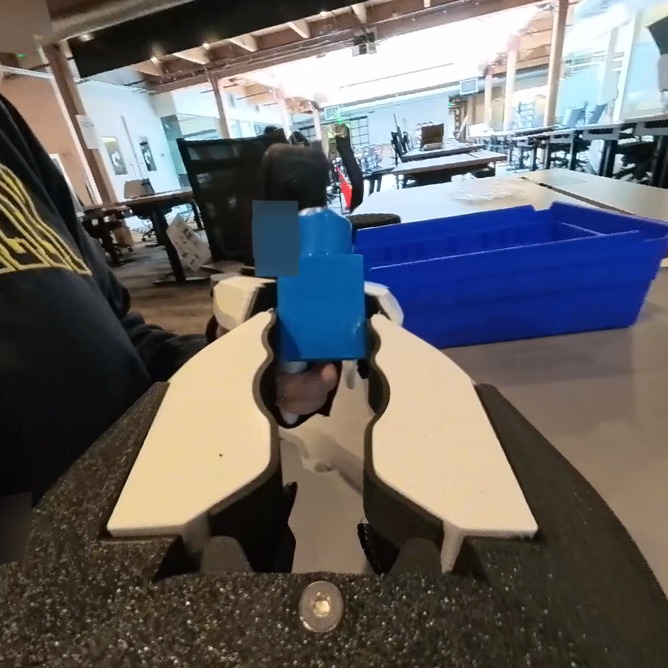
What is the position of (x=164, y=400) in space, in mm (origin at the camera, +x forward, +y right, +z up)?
(85, -40, -16)

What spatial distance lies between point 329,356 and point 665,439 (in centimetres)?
26.7

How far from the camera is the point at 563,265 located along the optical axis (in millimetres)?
366

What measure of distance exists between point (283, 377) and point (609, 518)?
0.164 meters

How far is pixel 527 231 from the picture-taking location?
54.5cm

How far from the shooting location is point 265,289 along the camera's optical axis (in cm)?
18.1

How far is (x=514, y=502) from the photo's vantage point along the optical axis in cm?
6.5

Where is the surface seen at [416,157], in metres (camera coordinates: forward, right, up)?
(3.687, 0.785, 1.667)

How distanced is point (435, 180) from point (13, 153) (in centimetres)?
293.3

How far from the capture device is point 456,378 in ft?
0.312

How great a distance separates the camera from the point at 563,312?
0.392 meters

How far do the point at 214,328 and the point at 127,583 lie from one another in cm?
23.1

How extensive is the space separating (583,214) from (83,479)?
0.571m

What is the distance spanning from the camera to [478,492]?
0.220 ft

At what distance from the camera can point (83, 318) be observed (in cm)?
24.4

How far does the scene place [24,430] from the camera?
0.621 ft

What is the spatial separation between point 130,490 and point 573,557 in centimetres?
7.4

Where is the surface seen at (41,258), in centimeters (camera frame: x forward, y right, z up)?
(22.9, -18.2, 4.6)
